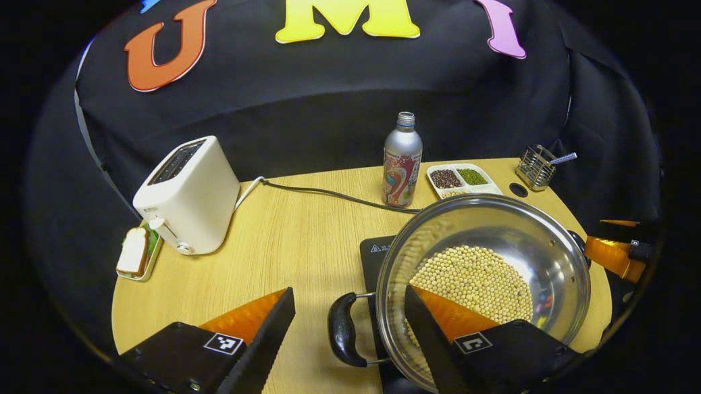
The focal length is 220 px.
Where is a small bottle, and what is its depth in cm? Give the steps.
Pixel: (401, 162)
Edges: (384, 158), (421, 160)
Span in pixels = √((421 − 384)² + (160 − 158)²) = 37 px
True span ≈ 5.7 cm
Distance = focal length × true span ÷ span in pixels = 220 × 5.7 ÷ 37 = 33.9 cm
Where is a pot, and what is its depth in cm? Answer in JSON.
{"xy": [491, 221], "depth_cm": 22.1}
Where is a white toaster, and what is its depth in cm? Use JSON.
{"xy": [185, 197], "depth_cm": 25.0}
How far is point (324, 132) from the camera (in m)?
0.489
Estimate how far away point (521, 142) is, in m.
0.564
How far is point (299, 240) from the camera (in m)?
0.350
